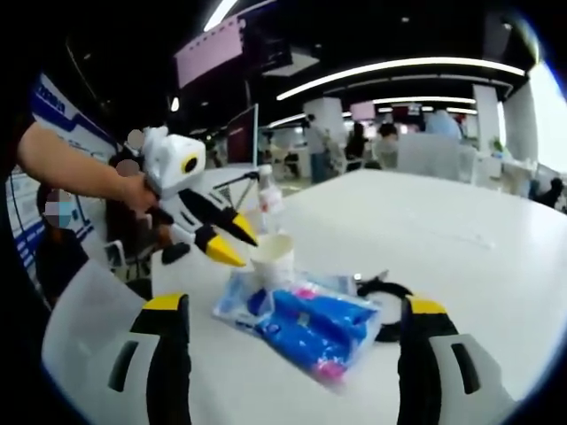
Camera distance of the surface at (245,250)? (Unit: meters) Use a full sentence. The surface at (245,250) has a depth from the camera of 0.44 meters.
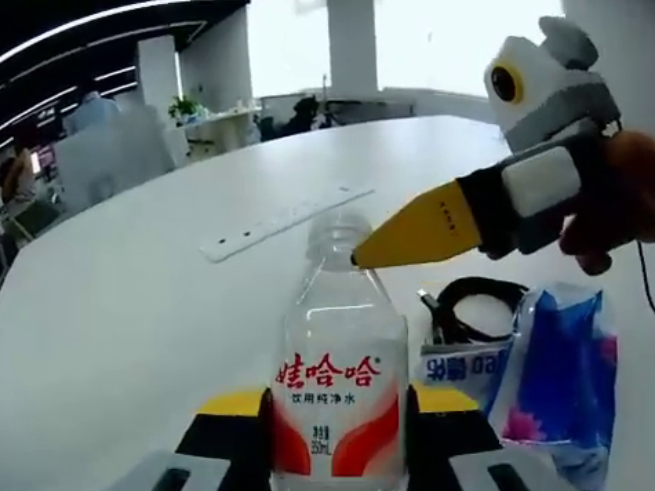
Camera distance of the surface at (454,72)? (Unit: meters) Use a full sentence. The surface at (454,72) has a depth from the camera of 1.96 meters.
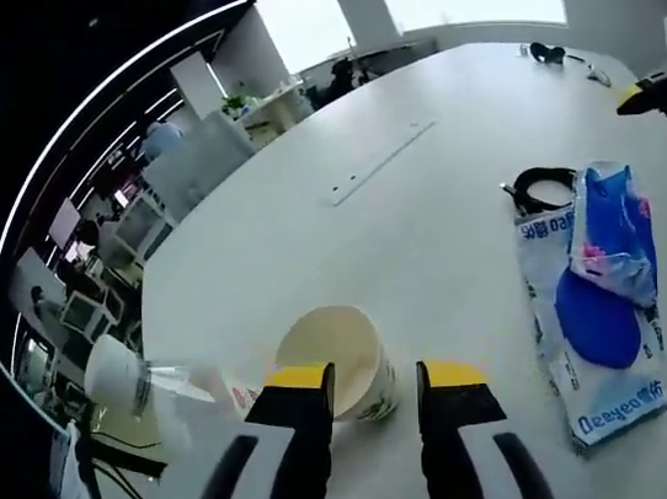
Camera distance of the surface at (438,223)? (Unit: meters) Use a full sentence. The surface at (438,223) has a depth from the camera of 0.27 meters.
